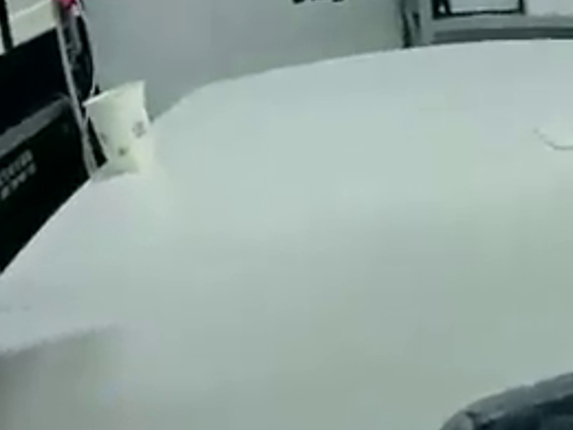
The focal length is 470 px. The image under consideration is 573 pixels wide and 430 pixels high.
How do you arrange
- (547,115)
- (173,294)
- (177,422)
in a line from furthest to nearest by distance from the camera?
(547,115) > (173,294) > (177,422)

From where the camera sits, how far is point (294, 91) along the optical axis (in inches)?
25.77

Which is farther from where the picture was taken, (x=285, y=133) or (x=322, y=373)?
(x=285, y=133)

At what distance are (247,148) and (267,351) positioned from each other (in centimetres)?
28.6

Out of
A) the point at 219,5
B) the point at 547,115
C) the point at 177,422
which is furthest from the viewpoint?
the point at 219,5

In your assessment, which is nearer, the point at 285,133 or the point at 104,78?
the point at 285,133

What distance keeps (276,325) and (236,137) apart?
32.4 centimetres

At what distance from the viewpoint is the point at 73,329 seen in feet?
0.80

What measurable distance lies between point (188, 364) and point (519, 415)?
0.445ft

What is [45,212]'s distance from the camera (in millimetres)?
2146

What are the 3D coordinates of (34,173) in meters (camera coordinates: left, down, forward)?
(1.326, -0.244, 2.157)

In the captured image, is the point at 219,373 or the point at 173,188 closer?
the point at 219,373

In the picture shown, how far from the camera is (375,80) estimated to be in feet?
2.01

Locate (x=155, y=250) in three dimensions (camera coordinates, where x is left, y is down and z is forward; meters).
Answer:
(0.088, 0.021, 0.302)

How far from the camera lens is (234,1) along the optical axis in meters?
2.71

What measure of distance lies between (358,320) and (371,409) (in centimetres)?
4.8

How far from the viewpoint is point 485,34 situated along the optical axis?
2294 mm

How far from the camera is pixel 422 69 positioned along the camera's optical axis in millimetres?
630

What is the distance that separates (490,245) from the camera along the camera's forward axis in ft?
0.70

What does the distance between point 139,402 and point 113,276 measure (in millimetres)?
123

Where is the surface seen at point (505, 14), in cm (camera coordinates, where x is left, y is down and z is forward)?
(-106.6, -109.2, 209.5)

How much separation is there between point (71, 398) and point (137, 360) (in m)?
0.04

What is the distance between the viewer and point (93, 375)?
8.01 inches
